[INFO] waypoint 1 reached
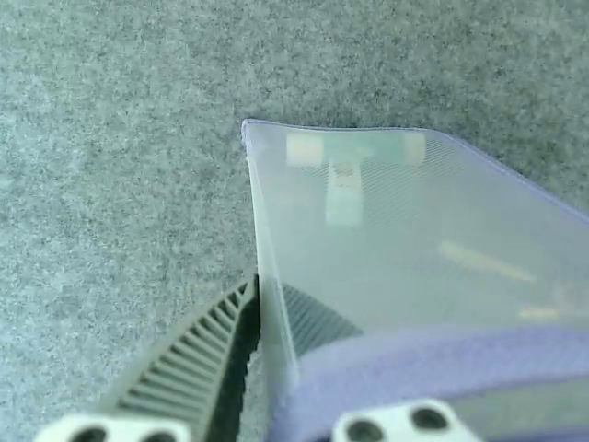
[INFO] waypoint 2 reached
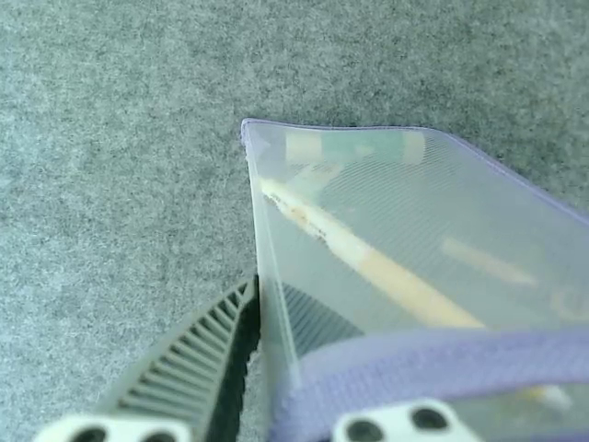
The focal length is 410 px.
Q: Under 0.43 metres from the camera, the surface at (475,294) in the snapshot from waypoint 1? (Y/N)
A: Y.
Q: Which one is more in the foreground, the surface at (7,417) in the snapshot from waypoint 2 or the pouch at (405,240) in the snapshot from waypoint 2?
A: The pouch at (405,240) in the snapshot from waypoint 2.
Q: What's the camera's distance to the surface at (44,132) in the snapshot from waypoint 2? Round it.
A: About 0.26 metres.
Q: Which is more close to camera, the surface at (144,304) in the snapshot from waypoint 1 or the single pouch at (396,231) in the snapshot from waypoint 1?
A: The single pouch at (396,231) in the snapshot from waypoint 1.
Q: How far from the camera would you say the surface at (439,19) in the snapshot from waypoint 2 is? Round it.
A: About 0.26 metres.
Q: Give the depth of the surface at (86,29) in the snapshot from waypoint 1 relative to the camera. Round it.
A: About 0.26 metres.
